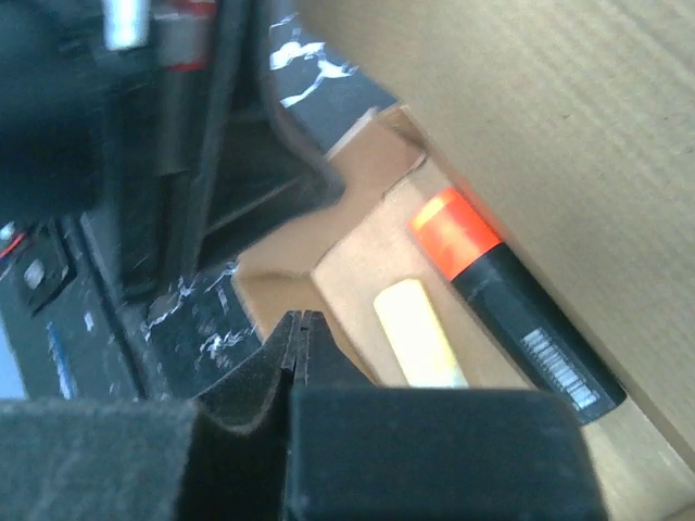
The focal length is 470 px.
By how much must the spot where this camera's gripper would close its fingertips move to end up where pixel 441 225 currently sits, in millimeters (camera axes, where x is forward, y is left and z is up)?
(53, -54, 34)

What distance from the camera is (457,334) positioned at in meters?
0.21

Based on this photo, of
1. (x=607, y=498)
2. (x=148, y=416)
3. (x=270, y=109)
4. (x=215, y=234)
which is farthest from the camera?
(x=607, y=498)

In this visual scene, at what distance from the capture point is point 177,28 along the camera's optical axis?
0.273 feet

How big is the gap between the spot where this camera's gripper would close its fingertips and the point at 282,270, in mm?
80

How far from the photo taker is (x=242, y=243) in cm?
16.3

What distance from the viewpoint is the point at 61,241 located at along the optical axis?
0.36 meters

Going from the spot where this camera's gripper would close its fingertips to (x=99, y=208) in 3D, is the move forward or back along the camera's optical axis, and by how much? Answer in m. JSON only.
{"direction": "back", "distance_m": 0.037}

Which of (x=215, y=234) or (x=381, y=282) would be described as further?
(x=381, y=282)

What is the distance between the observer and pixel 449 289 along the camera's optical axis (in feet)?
0.70

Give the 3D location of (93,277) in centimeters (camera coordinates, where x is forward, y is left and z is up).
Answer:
(34.7, 19.2, -1.3)

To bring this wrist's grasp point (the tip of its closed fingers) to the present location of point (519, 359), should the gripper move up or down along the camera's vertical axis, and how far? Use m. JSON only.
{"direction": "down", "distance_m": 0.020}

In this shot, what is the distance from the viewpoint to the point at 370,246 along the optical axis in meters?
0.23

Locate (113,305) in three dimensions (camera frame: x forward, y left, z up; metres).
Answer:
(0.335, 0.171, -0.033)

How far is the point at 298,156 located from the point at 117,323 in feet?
0.82

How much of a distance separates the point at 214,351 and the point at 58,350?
0.17 meters

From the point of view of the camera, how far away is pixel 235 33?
9.1cm

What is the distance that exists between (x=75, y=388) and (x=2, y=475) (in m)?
0.38

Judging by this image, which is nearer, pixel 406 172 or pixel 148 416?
pixel 148 416

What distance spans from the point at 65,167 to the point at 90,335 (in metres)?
0.29

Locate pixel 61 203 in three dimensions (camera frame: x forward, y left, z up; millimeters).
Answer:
(105, 66, 13)

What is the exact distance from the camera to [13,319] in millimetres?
390

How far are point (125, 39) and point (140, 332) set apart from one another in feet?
0.90

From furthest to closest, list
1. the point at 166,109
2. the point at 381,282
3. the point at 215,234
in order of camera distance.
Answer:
the point at 381,282 > the point at 215,234 > the point at 166,109

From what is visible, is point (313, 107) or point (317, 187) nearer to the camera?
point (317, 187)

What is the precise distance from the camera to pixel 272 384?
8.4 cm

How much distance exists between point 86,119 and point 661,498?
8.76 inches
